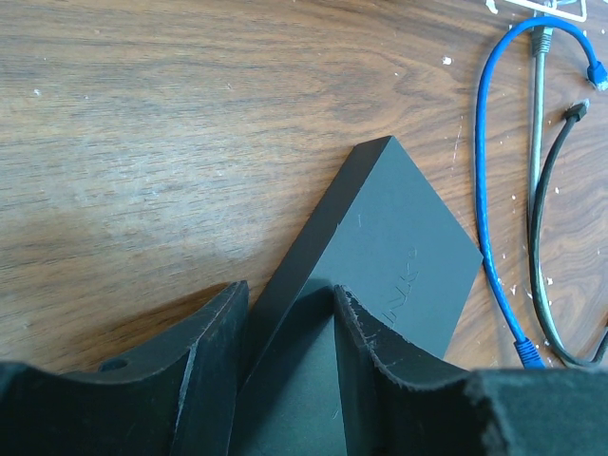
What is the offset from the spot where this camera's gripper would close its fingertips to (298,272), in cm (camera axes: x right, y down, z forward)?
(0.4, -0.8, 0.2)

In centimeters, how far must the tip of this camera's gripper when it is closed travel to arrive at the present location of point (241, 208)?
4.0

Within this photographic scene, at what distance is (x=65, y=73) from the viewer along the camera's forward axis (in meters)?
0.118

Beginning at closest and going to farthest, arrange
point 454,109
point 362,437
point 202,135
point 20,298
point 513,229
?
point 362,437
point 20,298
point 202,135
point 454,109
point 513,229

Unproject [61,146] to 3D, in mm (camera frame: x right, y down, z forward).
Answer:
(-80, -27, 117)

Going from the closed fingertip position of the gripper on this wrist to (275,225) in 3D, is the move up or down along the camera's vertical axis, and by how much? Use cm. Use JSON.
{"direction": "up", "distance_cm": 2.7}

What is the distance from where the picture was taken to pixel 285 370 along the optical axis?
13.7cm

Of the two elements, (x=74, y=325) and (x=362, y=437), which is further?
(x=74, y=325)

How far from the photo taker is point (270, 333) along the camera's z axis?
135mm

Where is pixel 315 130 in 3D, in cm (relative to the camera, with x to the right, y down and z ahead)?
(0.3, -4.8, 17.6)

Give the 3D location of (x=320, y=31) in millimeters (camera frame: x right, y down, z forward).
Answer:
(5, -96, 178)

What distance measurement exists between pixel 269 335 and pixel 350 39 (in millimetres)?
151

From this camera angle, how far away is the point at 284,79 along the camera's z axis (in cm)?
16.6

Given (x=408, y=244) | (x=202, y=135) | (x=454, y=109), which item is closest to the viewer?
(x=202, y=135)

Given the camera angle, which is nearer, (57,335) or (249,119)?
(57,335)

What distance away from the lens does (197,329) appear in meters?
0.095

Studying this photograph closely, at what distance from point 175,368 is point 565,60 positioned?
1.410 ft

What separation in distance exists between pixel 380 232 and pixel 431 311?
54mm

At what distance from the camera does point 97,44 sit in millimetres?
123

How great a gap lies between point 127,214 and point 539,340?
1.091 feet

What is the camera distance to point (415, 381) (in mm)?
40

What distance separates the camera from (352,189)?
0.163 meters

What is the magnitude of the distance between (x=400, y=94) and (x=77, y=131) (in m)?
0.164

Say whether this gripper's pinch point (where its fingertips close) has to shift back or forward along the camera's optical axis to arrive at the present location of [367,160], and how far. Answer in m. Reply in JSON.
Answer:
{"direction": "forward", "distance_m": 0.023}

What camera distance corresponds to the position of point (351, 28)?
18.9cm

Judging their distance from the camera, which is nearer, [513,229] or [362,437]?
[362,437]
